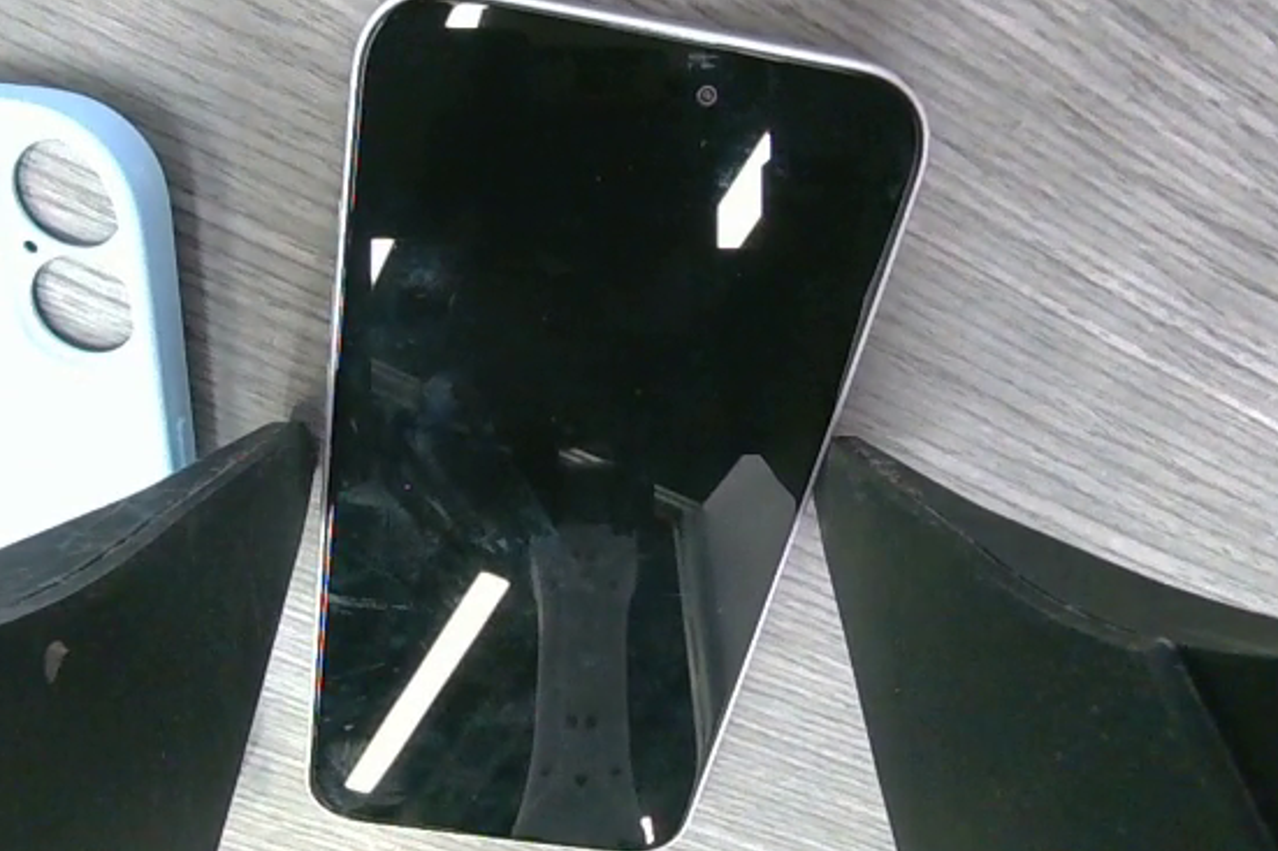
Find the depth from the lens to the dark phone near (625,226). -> Approx. 12.7 cm.
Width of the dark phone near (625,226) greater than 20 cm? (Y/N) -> N.
